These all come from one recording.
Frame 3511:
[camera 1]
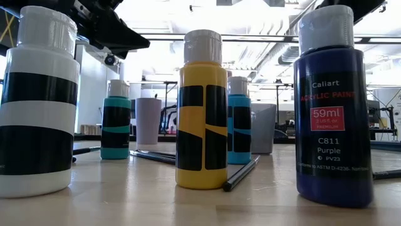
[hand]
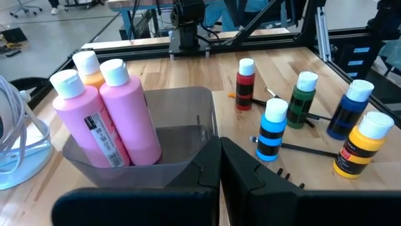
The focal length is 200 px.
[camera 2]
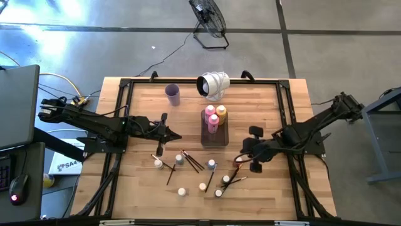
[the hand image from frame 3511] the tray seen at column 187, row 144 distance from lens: 34.7cm
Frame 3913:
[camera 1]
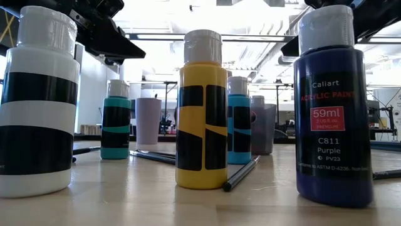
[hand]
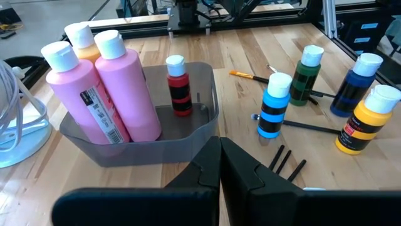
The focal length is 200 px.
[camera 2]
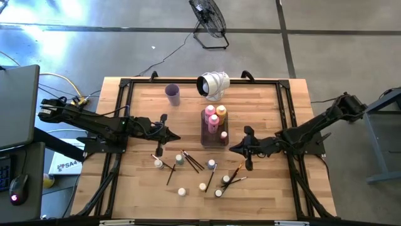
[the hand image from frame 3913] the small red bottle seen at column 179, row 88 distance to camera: 30.5cm
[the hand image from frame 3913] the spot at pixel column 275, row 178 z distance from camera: 6.4cm
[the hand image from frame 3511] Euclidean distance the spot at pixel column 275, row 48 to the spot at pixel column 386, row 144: 39.7cm
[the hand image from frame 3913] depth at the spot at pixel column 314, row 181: 25.4cm
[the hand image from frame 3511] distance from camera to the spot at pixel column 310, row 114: 37.1cm
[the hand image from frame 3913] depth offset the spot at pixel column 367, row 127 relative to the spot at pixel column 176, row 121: -10.7cm
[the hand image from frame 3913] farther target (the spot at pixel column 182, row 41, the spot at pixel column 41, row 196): the spot at pixel column 182, row 41
